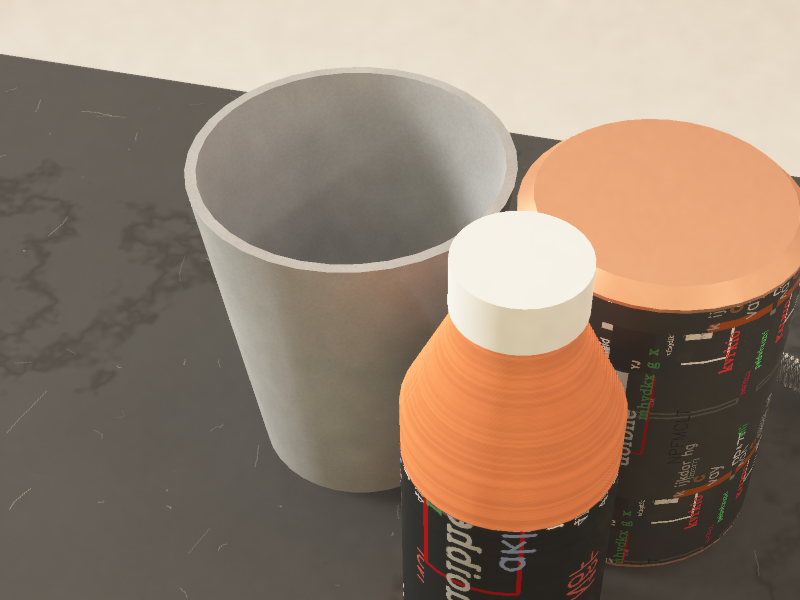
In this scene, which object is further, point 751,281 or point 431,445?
point 751,281

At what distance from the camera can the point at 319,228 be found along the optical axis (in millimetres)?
417

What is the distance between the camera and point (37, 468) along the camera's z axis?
416 mm

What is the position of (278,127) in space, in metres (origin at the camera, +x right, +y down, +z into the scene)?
(-0.036, -0.051, 0.391)

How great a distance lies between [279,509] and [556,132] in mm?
1399

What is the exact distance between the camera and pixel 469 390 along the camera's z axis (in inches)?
10.95

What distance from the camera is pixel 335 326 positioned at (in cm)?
34.3

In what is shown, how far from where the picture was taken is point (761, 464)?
1.353ft

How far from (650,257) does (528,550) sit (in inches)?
2.99

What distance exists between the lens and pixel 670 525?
1.208ft

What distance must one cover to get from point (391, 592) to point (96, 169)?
0.753 feet

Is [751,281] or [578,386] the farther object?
[751,281]

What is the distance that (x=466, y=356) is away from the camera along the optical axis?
0.277m

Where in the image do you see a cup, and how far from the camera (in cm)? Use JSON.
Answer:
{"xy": [341, 204], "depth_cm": 41.4}

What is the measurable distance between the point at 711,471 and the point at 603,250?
3.02 inches

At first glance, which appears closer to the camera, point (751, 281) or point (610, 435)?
point (610, 435)

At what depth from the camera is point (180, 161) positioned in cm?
52.8

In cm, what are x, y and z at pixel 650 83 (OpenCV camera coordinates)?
(34.4, -29.7, 182.8)
